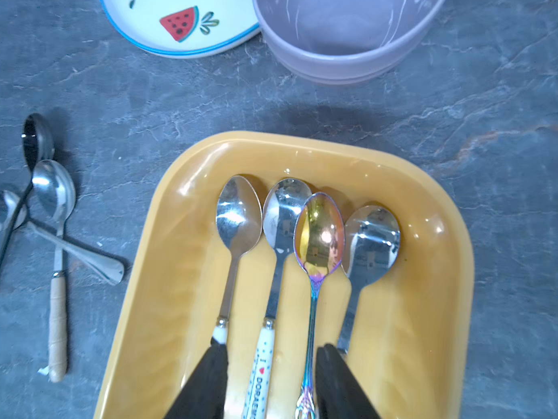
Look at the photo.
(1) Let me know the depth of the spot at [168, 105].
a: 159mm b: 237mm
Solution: b
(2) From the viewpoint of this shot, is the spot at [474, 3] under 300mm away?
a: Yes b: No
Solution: a
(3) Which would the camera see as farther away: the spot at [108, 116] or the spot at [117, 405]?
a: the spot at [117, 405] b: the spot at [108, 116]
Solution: b
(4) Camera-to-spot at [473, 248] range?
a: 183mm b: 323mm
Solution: a
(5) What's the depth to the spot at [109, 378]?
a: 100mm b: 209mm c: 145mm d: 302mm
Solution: c
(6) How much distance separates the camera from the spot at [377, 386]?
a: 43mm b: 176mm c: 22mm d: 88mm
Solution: b
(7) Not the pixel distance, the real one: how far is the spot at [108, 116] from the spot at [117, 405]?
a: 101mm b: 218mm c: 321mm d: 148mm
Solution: b
